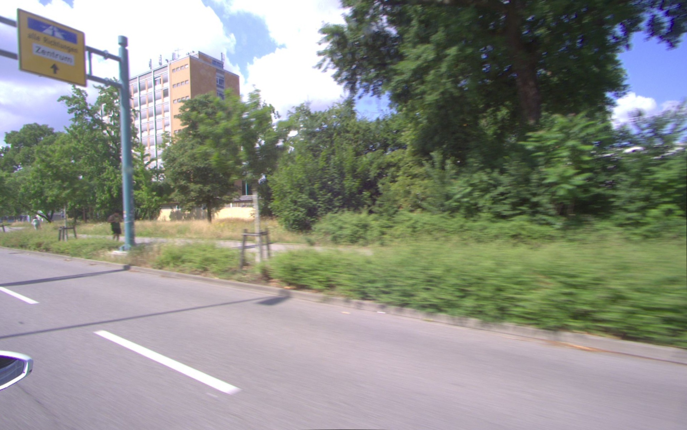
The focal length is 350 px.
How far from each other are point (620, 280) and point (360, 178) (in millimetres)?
19811

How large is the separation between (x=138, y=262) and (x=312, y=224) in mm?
9556

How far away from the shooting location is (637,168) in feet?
31.3

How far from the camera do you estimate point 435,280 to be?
5.25 metres

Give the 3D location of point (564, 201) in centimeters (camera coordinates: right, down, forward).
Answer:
(630, -55, 1004)

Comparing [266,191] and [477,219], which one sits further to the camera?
[266,191]

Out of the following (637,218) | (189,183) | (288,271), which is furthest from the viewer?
(189,183)

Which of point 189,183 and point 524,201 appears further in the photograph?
point 189,183

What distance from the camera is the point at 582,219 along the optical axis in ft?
32.7

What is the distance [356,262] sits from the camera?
6.18m

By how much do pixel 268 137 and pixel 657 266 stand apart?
280 inches

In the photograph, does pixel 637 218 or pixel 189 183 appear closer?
pixel 637 218

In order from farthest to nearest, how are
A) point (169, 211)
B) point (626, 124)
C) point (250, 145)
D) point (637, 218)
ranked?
1. point (169, 211)
2. point (626, 124)
3. point (637, 218)
4. point (250, 145)

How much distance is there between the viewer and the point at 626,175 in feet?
31.7

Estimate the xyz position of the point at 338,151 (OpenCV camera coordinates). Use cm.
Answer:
(-34, -444, 2304)

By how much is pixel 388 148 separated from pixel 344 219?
47.3 ft

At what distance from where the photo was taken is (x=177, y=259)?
34.9 ft

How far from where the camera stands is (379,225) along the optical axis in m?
13.4

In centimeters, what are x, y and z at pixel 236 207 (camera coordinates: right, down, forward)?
(-1285, -163, 4206)

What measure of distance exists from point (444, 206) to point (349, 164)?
10.2 meters

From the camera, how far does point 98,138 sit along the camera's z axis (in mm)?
40623

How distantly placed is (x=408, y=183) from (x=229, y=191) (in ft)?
51.6

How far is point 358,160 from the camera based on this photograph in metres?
26.7
